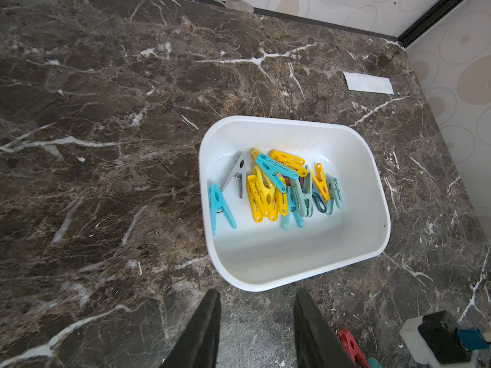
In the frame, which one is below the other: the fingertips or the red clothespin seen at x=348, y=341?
In the frame, the red clothespin seen at x=348, y=341 is below the fingertips.
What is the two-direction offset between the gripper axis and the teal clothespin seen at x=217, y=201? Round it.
Aligning the claw with the teal clothespin seen at x=217, y=201 in the gripper frame takes 4 centimeters to the left and 4 centimeters down.
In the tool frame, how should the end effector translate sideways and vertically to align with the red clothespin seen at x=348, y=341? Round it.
The sideways and vertical offset from the gripper's axis to the red clothespin seen at x=348, y=341 is 12 centimeters to the right and 20 centimeters down.
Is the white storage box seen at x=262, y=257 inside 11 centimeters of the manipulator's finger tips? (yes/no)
No.
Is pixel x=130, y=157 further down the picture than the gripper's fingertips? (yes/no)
No.
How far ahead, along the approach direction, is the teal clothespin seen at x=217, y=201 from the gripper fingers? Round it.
Approx. 14 centimeters.
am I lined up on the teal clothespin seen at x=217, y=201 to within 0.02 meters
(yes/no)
No.
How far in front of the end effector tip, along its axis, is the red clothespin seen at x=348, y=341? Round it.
Approx. 9 centimeters.
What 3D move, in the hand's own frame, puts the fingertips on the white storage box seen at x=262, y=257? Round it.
Right 1 centimeter, then down 10 centimeters, then forward 13 centimeters.
